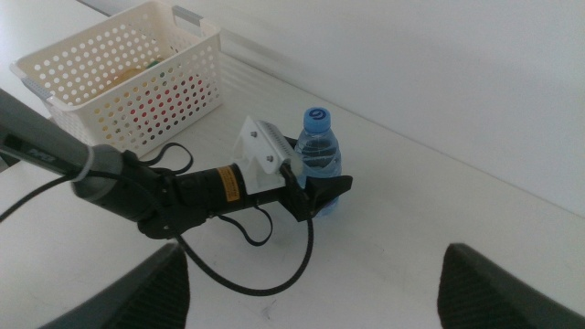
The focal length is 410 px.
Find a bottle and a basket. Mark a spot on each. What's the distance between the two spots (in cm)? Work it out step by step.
Bottle: at (317, 146), depth ≈ 49.2 cm
Basket: at (119, 111), depth ≈ 56.5 cm
Gap across the image ≈ 27.0 cm
Depth gap = 56.5 - 49.2 = 7.3 cm
Total distance = √(gap across the image² + depth gap²) = √(27.0² + 7.3²) = 28.0 cm
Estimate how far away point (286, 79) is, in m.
0.798
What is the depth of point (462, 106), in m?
0.590
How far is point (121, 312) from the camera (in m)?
0.081
